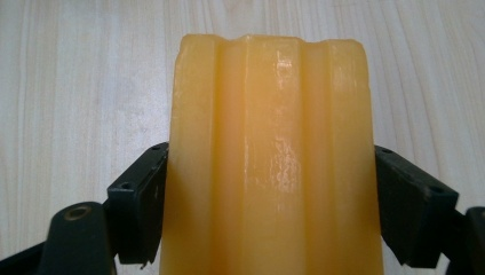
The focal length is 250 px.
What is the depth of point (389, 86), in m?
0.177
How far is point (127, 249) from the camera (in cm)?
6.9
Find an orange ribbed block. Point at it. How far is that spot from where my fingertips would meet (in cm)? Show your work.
Where the fingertips would meet: at (261, 156), depth ≈ 11.2 cm
Orange ribbed block: at (271, 211), depth ≈ 7.6 cm
Ahead = object depth - fingertip depth = 7.6 - 11.2 = -3.6 cm
Right of the fingertips ≈ 0.0 cm
Down from the fingertips ≈ 1.4 cm
Straight-line distance = sqrt(ahead^2 + right^2 + down^2) = sqrt((-3.6)^2 + 0.0^2 + 1.4^2) = 3.9 cm
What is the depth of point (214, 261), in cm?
7.6
